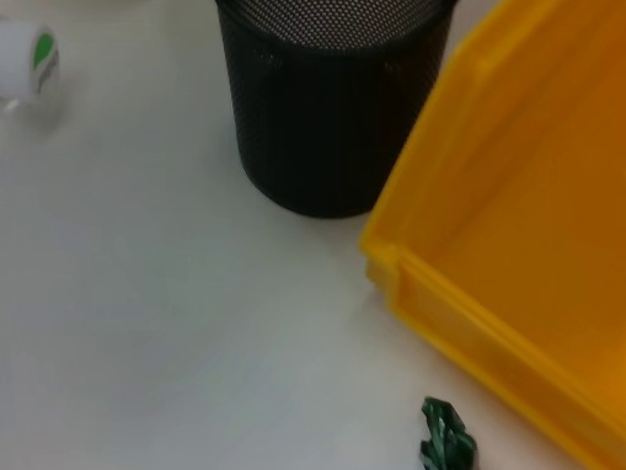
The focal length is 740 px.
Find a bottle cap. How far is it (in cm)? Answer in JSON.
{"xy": [22, 52], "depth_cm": 29.1}
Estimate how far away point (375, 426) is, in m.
0.28
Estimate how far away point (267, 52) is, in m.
0.23
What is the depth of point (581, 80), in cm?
31.3
